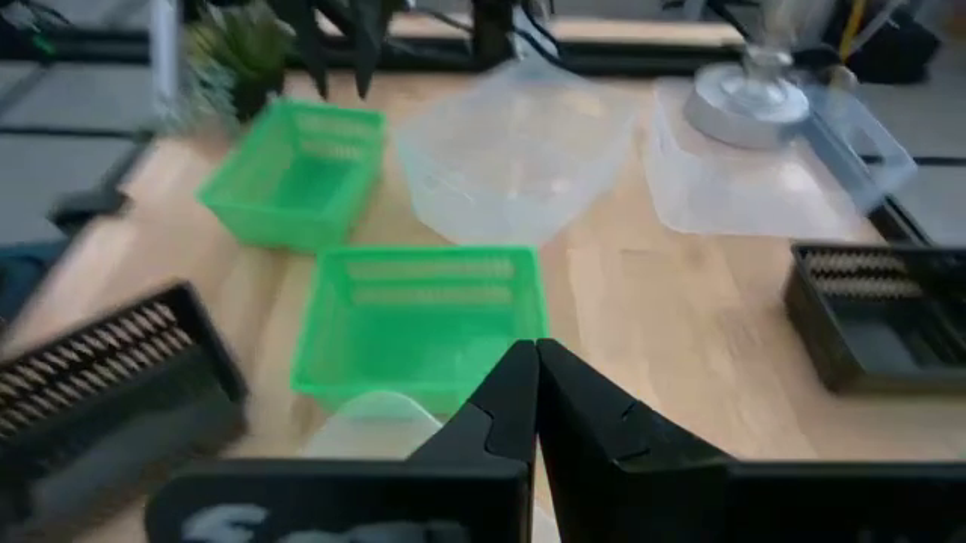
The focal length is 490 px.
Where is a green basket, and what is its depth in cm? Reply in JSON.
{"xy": [420, 311], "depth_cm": 37.2}
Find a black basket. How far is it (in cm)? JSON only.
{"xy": [123, 398], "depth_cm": 31.8}
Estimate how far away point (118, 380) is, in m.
0.32
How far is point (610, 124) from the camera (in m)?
0.56
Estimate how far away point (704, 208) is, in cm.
43.5
